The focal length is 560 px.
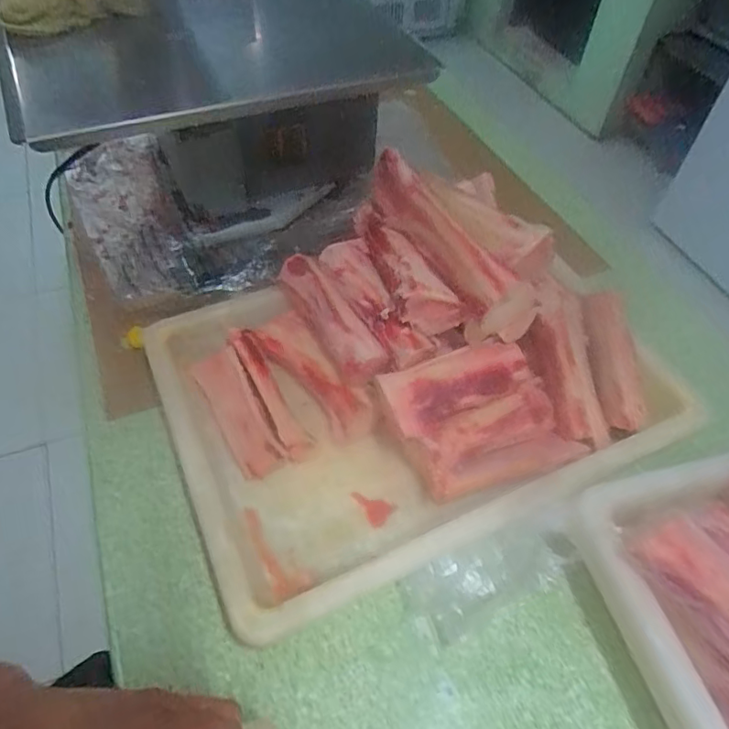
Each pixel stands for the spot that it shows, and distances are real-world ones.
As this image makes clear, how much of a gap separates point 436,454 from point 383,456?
0.302 ft

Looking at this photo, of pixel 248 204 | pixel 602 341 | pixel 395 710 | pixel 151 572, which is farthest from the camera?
pixel 248 204

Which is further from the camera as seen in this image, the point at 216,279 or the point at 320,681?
the point at 216,279

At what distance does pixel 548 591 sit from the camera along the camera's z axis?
601mm

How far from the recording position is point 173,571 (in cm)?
61.1

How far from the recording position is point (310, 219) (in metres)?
0.997

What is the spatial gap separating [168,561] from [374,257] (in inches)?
17.18

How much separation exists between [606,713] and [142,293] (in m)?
0.771

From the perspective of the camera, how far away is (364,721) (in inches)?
20.92

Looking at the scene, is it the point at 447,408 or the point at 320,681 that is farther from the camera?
the point at 447,408

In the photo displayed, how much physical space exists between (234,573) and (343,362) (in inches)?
10.31

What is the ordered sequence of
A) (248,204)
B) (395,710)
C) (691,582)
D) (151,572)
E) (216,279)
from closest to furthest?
(691,582), (395,710), (151,572), (216,279), (248,204)

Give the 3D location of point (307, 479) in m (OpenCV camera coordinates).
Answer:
(-0.070, 0.140, 0.678)

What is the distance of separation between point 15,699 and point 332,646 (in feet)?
1.093

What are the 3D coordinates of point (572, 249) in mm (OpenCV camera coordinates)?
(344, -190, 919)

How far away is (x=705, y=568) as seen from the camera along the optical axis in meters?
0.484

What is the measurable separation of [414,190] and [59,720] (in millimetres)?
595

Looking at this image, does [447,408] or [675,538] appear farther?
[447,408]

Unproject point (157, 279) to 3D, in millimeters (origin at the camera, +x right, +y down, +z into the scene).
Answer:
(-321, -132, 864)

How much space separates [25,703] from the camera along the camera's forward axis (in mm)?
291

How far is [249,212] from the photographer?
2.999 ft

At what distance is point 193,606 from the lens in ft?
1.948

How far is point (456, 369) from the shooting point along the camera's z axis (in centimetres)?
66.3
